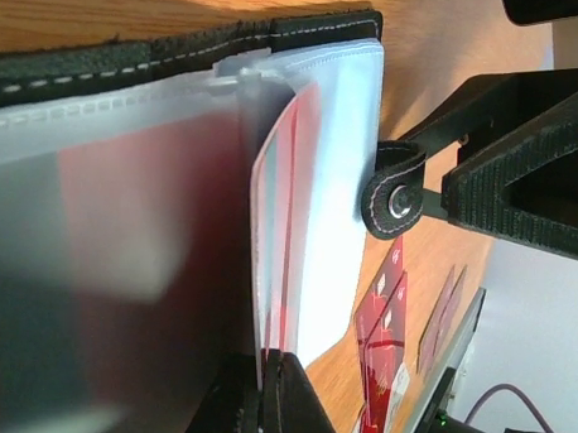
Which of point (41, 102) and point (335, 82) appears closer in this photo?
point (41, 102)

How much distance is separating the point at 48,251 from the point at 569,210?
6.83 inches

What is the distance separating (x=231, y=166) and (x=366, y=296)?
5.44 inches

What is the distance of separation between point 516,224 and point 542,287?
2.211ft

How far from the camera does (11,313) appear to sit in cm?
6.5

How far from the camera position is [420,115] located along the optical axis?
0.714 feet

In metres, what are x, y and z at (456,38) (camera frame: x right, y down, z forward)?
(0.079, -0.084, 0.236)

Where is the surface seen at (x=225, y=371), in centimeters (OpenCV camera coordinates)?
(-1.1, 2.6, 8.3)

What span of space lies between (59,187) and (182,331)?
4.4cm

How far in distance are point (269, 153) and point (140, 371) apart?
0.160ft

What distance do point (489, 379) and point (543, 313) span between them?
0.500 ft

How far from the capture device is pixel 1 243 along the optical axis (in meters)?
0.061

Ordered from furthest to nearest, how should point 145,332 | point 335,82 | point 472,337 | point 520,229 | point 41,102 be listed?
point 472,337, point 520,229, point 335,82, point 145,332, point 41,102

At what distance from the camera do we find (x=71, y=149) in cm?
6.5

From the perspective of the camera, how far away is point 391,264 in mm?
242

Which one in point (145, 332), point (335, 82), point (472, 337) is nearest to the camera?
point (145, 332)

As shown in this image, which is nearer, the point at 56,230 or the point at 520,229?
the point at 56,230

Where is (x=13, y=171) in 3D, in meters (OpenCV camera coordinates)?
(-0.035, -0.006, 0.059)

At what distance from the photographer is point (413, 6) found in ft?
0.565

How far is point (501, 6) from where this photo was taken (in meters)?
0.309

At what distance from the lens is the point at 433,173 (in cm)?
26.3

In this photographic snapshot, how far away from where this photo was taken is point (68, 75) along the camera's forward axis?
62 mm

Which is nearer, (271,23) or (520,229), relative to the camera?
(271,23)
